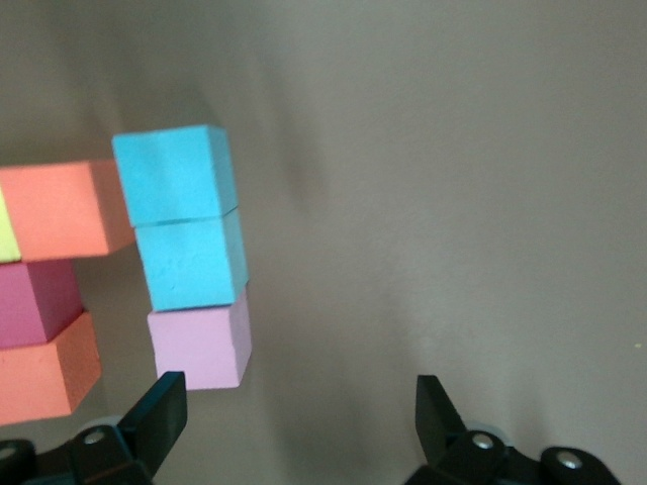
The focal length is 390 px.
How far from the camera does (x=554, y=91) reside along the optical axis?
0.976 ft

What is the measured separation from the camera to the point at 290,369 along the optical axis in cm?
34.7

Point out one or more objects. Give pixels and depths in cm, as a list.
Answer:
- pink block (199, 347): 27.1 cm

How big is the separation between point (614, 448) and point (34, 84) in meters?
0.588

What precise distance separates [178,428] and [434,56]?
0.289 meters

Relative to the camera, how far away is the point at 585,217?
321mm

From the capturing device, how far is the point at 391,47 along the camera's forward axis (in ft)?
0.944

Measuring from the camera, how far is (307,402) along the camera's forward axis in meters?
0.355

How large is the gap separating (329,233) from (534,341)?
20.7 cm

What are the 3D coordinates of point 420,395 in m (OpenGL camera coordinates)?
(0.035, -0.055, -0.145)

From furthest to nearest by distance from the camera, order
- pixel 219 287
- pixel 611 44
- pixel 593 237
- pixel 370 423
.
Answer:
pixel 370 423 → pixel 593 237 → pixel 611 44 → pixel 219 287

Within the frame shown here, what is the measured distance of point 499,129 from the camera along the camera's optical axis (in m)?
0.303

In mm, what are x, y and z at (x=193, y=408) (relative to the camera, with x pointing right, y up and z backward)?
(-121, -147, -354)

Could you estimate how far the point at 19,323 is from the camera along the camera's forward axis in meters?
0.271

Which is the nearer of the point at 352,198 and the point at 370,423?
the point at 352,198

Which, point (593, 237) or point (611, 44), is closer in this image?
point (611, 44)

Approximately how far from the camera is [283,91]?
293 mm

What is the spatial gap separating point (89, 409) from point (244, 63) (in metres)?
0.329
